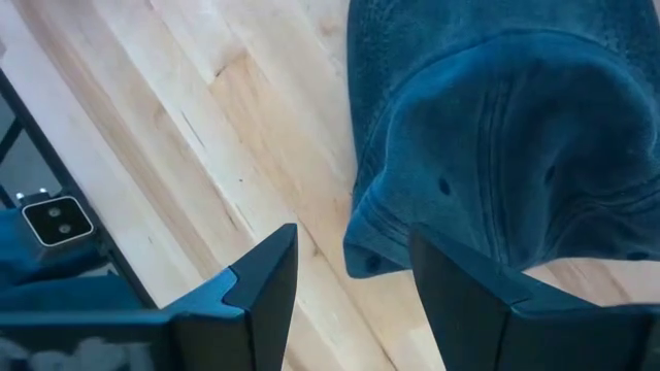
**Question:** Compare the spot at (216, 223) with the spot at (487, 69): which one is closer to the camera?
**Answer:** spot at (487, 69)

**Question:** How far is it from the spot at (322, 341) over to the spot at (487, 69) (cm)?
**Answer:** 22.8

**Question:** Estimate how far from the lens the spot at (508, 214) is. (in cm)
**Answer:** 17.4

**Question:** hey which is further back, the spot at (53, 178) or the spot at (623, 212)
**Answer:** spot at (53, 178)

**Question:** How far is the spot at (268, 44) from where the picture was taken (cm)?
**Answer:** 24.0

